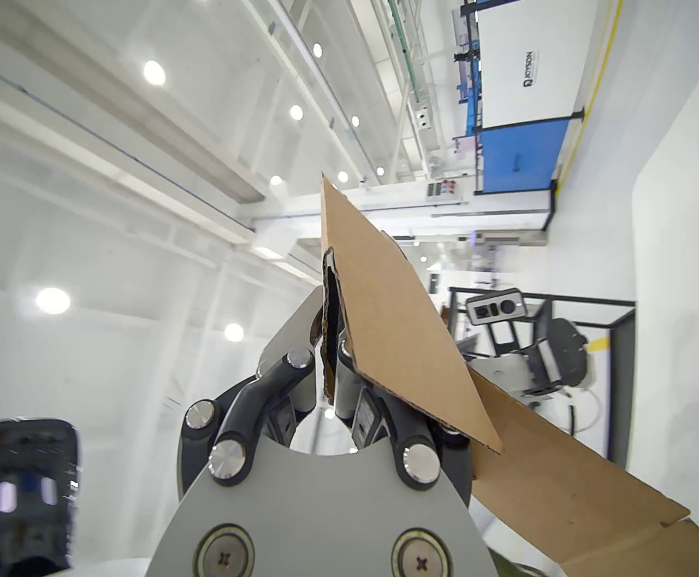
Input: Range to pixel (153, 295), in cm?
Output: About 309.0 cm.
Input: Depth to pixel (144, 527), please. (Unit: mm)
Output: I'd say 2799 mm.
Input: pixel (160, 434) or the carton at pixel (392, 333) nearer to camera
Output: Looks like the carton at pixel (392, 333).
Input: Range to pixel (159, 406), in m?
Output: I'd say 3.057 m.
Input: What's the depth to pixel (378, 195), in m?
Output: Around 3.862 m.
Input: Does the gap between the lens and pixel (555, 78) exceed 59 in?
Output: Yes
